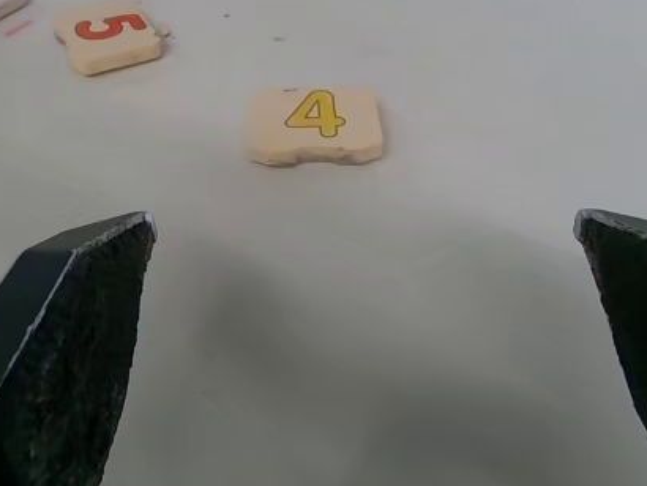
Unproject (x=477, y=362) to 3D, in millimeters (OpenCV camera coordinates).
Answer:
(28, 22, 116)

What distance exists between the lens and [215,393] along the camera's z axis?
4.37 inches

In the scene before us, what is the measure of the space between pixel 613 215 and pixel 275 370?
0.208ft

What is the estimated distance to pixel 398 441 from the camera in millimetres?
109

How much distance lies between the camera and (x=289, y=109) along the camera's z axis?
0.540ft

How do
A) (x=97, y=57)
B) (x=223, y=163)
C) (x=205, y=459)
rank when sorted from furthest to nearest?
(x=97, y=57) > (x=223, y=163) > (x=205, y=459)

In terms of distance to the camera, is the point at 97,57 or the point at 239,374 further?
the point at 97,57

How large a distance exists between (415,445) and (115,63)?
0.449 feet

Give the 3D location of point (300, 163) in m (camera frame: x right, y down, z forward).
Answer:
(-0.006, -0.020, 0.156)

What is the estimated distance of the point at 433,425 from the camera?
0.360 feet

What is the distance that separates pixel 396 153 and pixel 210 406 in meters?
0.081

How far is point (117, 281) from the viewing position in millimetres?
85

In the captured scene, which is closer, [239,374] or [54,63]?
[239,374]

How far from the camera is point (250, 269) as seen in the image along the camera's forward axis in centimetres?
13.2

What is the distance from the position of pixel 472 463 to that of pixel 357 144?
0.081 meters

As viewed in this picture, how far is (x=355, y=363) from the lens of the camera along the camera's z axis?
118 millimetres

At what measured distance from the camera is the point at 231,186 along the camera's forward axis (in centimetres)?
15.0

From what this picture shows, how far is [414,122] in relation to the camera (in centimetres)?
16.8

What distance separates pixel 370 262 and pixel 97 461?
7.3 centimetres

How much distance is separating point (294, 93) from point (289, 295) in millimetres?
67

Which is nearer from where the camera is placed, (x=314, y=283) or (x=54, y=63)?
(x=314, y=283)

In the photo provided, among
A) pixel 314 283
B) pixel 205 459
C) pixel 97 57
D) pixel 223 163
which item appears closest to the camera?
pixel 205 459

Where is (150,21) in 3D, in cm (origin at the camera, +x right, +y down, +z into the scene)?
(-5.7, -7.3, 19.8)
